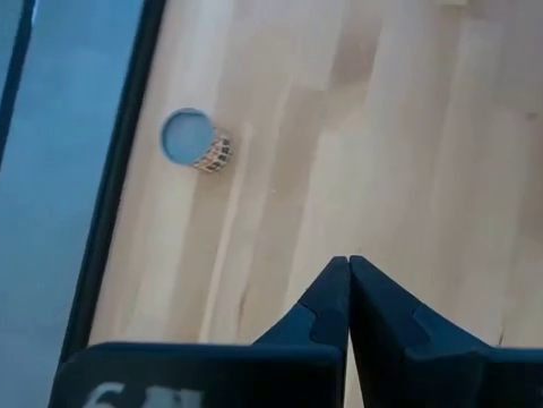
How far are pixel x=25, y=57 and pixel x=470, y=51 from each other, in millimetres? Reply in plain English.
The straight-line distance between pixel x=25, y=57 and pixel x=470, y=51 is 1876 mm.
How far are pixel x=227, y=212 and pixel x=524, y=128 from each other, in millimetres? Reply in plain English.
The straight-line distance between pixel x=227, y=212 and pixel x=524, y=128 is 355 mm.
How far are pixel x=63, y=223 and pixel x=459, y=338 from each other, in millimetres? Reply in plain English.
The straight-line distance between pixel x=63, y=223 and pixel x=459, y=338 is 1725 mm.
